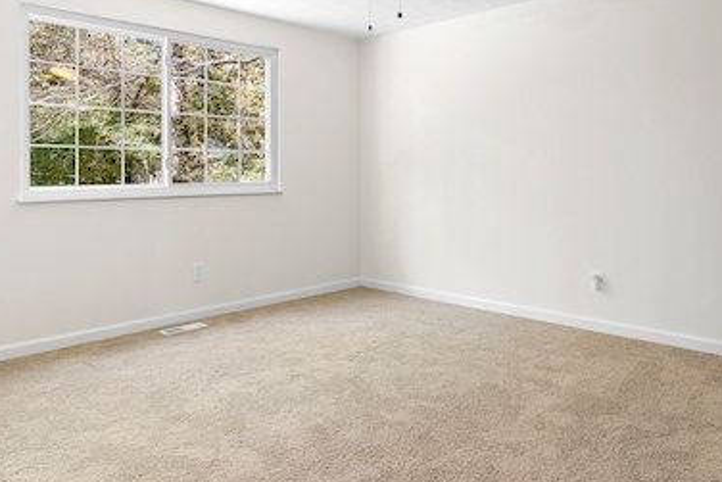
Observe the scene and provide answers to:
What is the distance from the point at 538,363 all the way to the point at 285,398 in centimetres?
141

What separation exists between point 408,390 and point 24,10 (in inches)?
126

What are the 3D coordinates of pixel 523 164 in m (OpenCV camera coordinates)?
(1.22, -0.58, 4.39)

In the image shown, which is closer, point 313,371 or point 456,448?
point 456,448

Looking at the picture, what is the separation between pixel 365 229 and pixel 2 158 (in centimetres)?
289

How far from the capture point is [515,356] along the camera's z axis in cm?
360

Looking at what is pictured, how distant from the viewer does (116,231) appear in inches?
171

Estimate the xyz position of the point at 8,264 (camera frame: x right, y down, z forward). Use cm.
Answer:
(-205, 11, 391)

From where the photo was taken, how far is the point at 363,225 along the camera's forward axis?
5753mm

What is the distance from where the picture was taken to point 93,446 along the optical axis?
8.98 ft

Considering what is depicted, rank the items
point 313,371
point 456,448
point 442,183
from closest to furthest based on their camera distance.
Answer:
point 456,448 < point 313,371 < point 442,183

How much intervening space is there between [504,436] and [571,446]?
0.28 metres

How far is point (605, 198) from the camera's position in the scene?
391 centimetres

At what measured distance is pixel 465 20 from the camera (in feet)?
15.1

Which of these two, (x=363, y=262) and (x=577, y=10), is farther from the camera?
(x=363, y=262)

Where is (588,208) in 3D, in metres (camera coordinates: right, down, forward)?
(1.58, -0.22, 4.02)

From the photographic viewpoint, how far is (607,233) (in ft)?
12.9

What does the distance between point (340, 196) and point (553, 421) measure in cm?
332

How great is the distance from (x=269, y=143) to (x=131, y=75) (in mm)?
1184

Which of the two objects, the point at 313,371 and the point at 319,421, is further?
the point at 313,371

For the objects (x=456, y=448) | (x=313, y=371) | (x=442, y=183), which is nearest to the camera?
(x=456, y=448)

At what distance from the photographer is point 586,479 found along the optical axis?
2.21m

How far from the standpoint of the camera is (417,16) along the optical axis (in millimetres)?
4637
